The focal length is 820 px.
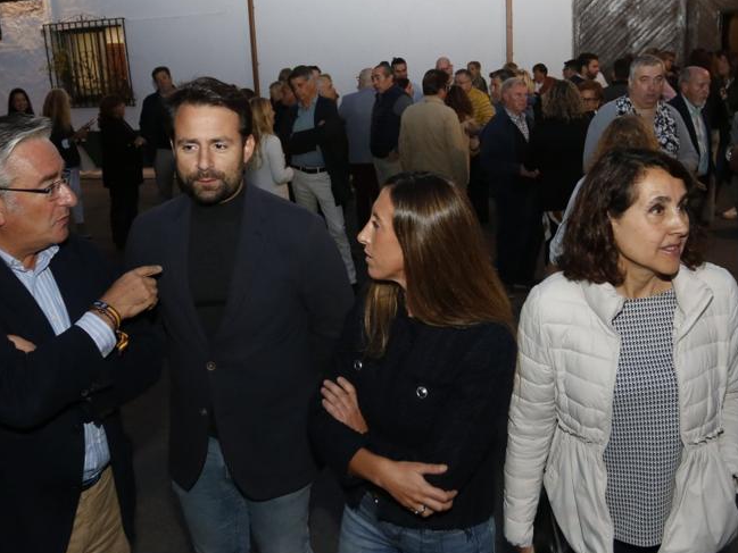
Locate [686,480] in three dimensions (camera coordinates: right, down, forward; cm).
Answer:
(86, 55, 218)

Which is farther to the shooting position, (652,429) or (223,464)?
(223,464)

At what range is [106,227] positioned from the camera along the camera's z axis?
1198 cm

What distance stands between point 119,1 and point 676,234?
16.3m

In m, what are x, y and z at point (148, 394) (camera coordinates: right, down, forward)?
(-1.49, 0.80, 5.83)

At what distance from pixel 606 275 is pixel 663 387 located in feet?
1.09

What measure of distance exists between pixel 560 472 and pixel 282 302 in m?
0.97

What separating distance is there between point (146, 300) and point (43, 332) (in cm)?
28

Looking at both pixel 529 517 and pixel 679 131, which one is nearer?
pixel 529 517

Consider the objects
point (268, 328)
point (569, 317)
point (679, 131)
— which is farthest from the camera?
point (679, 131)

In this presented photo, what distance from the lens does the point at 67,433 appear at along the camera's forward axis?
7.43 ft

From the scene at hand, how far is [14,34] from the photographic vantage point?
17591 millimetres

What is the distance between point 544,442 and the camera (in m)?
2.27

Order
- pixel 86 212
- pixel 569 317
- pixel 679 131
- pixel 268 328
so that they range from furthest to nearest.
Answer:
pixel 86 212 → pixel 679 131 → pixel 268 328 → pixel 569 317

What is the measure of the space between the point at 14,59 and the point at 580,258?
1813cm

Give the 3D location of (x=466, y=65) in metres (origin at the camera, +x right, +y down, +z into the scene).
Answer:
(1.68, -3.61, 13.82)

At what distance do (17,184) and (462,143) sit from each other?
554cm

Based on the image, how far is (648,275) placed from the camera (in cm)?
217

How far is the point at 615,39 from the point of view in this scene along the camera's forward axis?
13016 mm

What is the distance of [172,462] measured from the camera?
2.75 meters

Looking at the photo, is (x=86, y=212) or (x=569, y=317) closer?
(x=569, y=317)

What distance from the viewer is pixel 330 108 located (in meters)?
7.77

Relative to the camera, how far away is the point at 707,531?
7.04 ft
